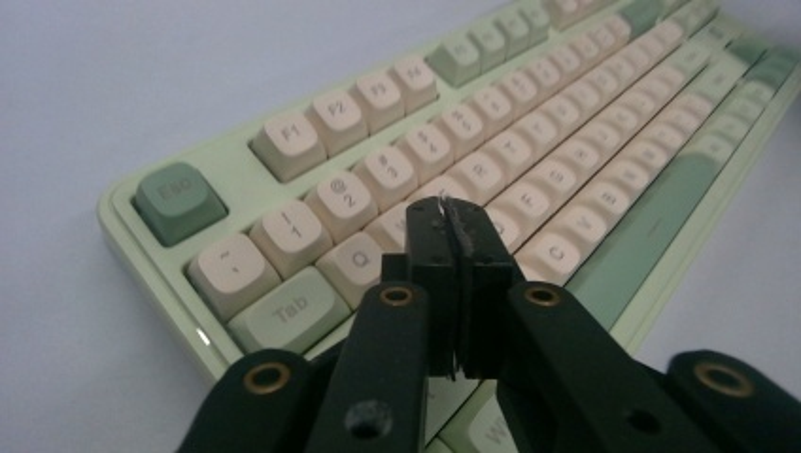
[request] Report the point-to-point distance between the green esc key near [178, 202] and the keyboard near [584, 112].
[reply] Approx. 6in.
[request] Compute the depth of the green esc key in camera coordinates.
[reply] Approx. 4in.
